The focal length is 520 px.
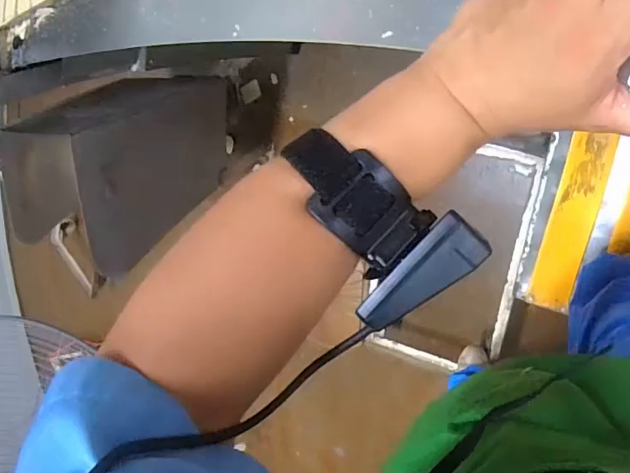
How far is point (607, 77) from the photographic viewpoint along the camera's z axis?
17.8 centimetres

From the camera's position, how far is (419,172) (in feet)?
0.737

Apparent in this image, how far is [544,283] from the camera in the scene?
3.499ft

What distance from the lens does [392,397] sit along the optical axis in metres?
1.757

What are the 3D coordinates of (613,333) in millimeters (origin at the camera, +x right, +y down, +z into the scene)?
(456, 142, 689)

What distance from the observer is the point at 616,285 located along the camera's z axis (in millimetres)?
797

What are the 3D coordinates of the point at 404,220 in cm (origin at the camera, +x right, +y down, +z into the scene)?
(4.2, -0.7, 23.9)

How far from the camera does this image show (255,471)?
0.749 ft

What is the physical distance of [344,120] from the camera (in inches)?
9.18

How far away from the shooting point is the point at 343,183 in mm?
221

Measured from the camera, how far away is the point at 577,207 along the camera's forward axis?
974 millimetres
